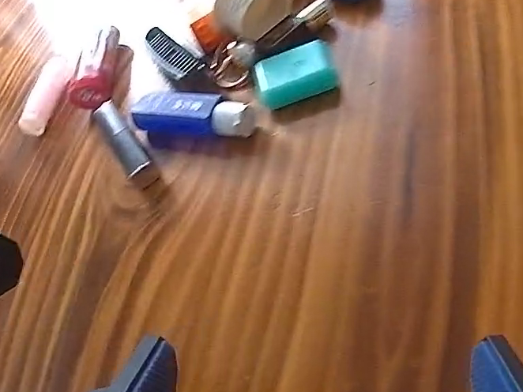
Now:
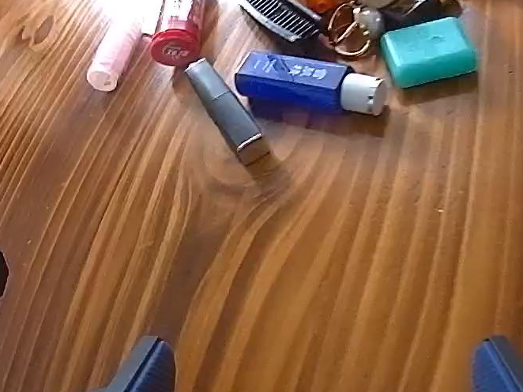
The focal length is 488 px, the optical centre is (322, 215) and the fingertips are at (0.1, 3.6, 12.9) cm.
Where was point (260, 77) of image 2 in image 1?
[149, 113]
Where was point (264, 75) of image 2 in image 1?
[152, 112]
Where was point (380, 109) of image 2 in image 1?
[250, 131]
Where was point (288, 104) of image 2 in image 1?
[175, 133]
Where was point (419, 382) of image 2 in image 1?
[274, 364]
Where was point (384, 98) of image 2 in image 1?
[254, 120]
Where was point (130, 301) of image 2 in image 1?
[50, 315]
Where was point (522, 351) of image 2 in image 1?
[364, 333]
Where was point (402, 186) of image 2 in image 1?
[265, 196]
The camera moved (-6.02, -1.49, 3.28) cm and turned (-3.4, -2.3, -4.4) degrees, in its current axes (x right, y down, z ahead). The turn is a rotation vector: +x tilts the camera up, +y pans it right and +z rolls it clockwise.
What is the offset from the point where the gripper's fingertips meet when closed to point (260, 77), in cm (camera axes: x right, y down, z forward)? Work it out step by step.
Same point in image 1: (149, 113)
Lens distortion: too large to triangulate
Depth by eye: about 27.2 cm
Right of the camera: about -3.6 cm
Down from the camera: about -8.0 cm
Offset = (right, down, depth) - fingertips = (-3.6, -8.0, 27.2) - (0.1, 3.6, 12.9) = (-3.7, -11.6, 14.3) cm
If I closed now, would that point be between the fingertips? no
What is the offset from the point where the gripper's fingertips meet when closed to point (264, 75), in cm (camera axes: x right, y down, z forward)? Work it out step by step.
Same point in image 1: (152, 112)
Lens distortion: too large to triangulate
Depth by eye: about 27.1 cm
Right of the camera: about -3.3 cm
Down from the camera: about -8.0 cm
Offset = (right, down, depth) - fingertips = (-3.3, -8.0, 27.1) - (0.1, 3.6, 12.9) = (-3.4, -11.6, 14.2) cm
If I closed now, would that point be between the fingertips? no
